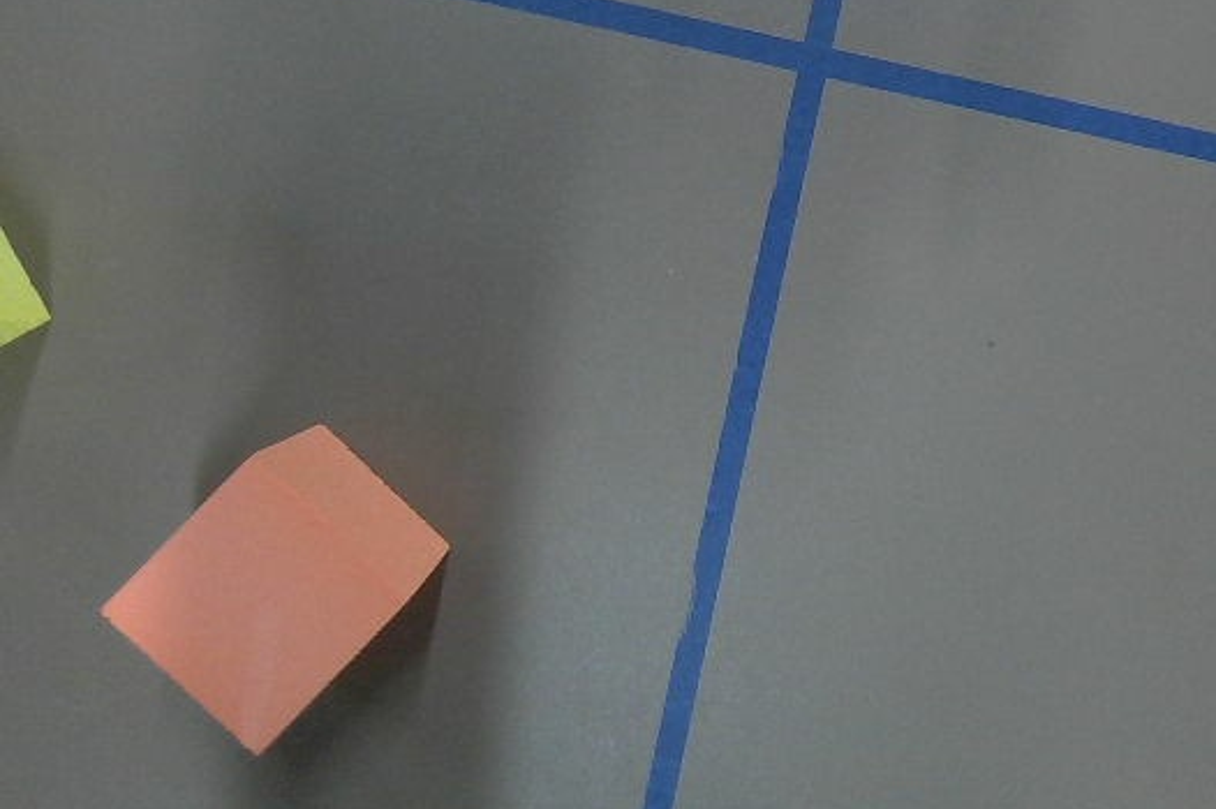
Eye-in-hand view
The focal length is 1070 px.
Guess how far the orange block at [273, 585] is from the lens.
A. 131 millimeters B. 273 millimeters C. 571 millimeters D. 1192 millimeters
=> B
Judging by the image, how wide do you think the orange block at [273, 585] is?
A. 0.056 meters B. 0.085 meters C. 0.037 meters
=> A
